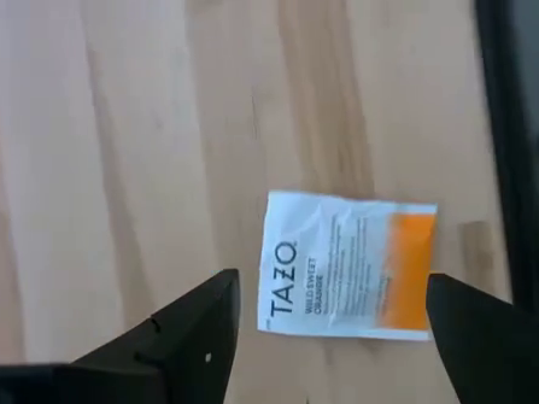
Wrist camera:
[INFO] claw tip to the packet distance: 9.3 cm.
